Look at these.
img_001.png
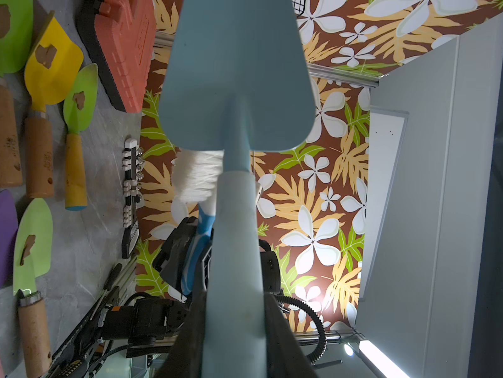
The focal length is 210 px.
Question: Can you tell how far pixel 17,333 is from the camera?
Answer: 0.221 metres

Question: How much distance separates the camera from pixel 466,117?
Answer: 1.667 metres

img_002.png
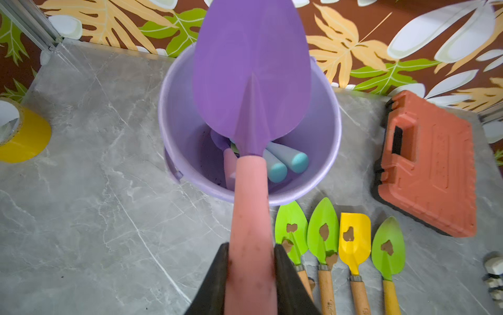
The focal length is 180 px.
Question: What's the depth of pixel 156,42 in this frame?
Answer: 0.408 metres

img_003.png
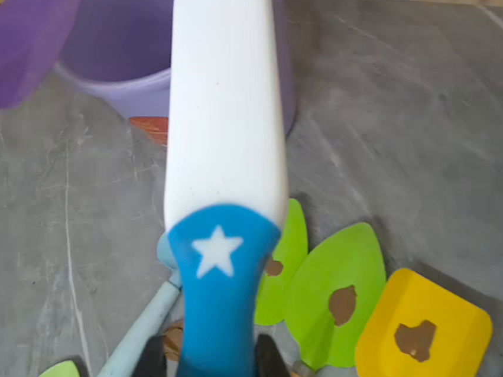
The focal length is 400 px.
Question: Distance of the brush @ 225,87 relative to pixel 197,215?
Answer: 0.040 metres

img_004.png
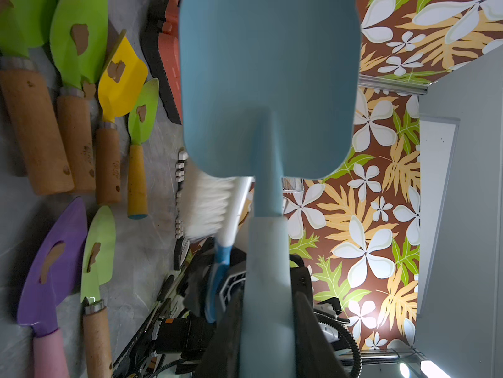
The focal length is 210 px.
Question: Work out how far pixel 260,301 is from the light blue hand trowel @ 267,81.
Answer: 0.081 metres

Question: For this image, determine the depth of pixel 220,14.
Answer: 0.085 metres

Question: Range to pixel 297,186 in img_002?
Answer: 0.181 metres

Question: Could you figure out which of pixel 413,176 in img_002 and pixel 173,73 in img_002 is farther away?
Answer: pixel 413,176 in img_002

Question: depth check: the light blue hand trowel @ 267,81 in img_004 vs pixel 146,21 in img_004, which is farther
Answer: pixel 146,21 in img_004

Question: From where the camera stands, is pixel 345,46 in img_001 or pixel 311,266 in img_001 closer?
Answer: pixel 345,46 in img_001

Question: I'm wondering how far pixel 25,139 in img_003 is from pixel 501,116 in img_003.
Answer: 0.563 metres

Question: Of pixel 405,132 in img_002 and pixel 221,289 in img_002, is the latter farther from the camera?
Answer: no

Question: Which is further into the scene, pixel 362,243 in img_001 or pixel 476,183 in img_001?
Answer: pixel 476,183 in img_001

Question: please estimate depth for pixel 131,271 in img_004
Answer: 0.370 metres

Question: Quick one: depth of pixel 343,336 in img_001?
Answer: 0.921 metres

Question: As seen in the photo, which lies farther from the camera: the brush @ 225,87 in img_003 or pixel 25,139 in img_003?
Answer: pixel 25,139 in img_003

